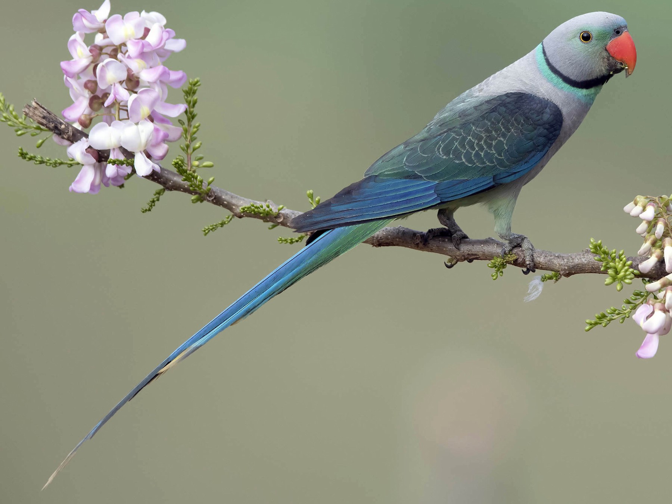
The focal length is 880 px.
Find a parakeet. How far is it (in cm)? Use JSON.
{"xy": [451, 161], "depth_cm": 41.3}
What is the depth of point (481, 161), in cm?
41.7
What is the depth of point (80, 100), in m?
0.379
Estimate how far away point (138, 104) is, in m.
0.366
